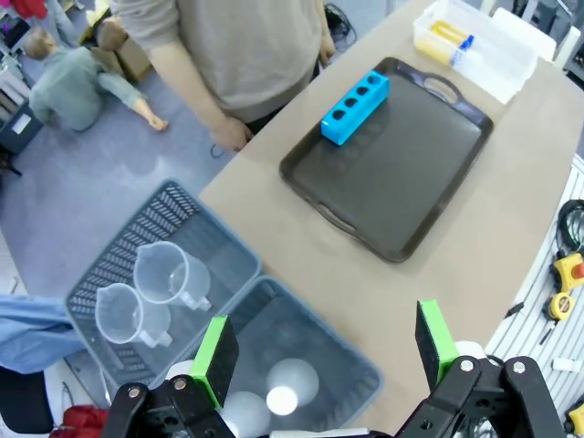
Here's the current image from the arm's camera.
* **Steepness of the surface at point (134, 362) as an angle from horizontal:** 88 degrees
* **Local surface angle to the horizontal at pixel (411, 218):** 0 degrees
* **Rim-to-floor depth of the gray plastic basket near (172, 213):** 115 millimeters
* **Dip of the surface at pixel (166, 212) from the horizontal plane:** 87 degrees
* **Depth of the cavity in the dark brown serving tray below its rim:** 24 millimeters
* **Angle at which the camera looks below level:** 71 degrees
